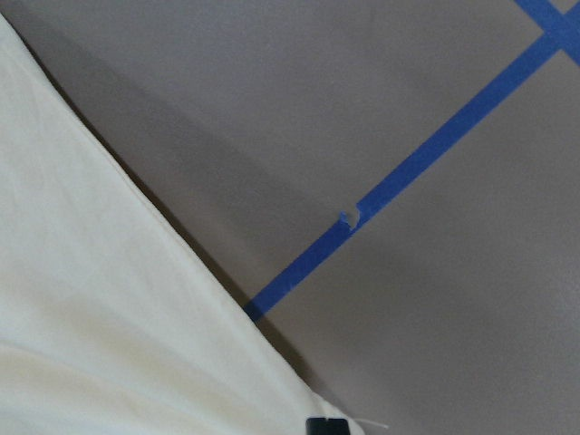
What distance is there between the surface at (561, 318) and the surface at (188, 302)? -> It comes to 7.1 inches.
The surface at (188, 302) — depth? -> It's about 8.4 inches away.
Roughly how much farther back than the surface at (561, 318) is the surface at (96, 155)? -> Around 1.2 inches, I think.
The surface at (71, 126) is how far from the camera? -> The camera is 8.9 inches from the surface at (71, 126).
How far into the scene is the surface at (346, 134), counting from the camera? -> Depth: 8.1 inches.
